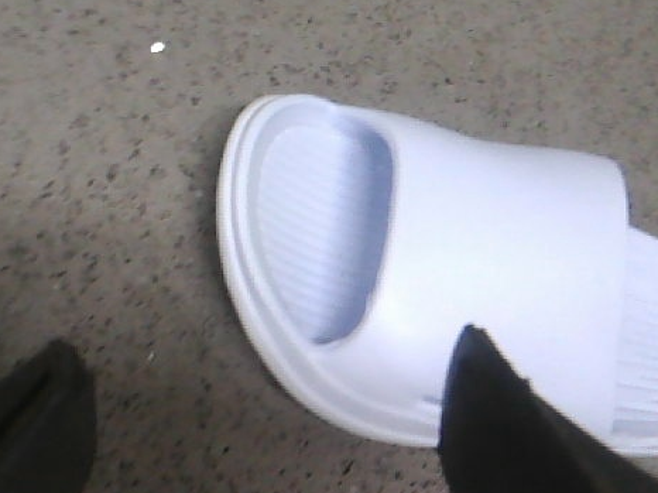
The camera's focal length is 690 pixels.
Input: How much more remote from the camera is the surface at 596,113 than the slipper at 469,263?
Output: 122 mm behind.
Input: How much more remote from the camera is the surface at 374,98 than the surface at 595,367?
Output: 57 mm behind.
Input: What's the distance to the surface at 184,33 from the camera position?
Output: Roughly 239 mm from the viewpoint.
